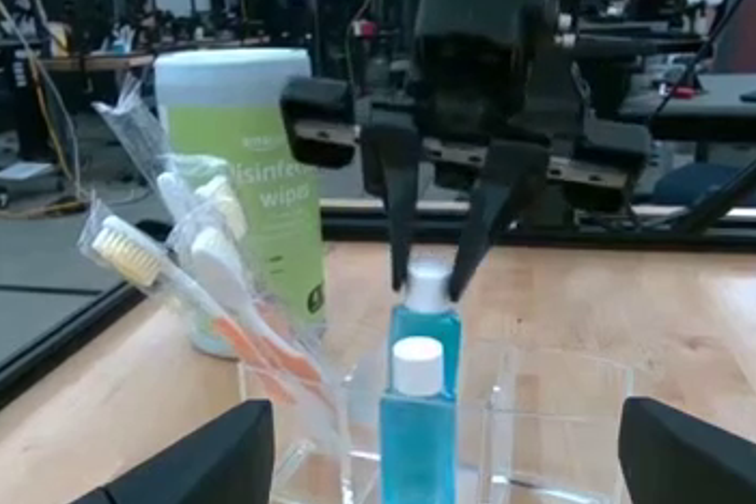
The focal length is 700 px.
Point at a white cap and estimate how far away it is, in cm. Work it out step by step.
Location: (418, 354)
Endpoints: (417, 337), (417, 395)
Span in the image = 395 - 337 = 58 px
Real span ≈ 2.6 cm
Distance from the camera = focal length · real span / span in the image = 700 · 2.6 / 58 = 31.4 cm
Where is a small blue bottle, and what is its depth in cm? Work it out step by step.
Location: (418, 425)
Endpoints: (380, 428), (455, 428)
Span in the image = 455 - 380 = 75 px
Real span ≈ 3.5 cm
Distance from the camera = focal length · real span / span in the image = 700 · 3.5 / 75 = 32.7 cm
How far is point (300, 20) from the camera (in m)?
5.060
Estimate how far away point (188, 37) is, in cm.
498.4
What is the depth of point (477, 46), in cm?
30.8
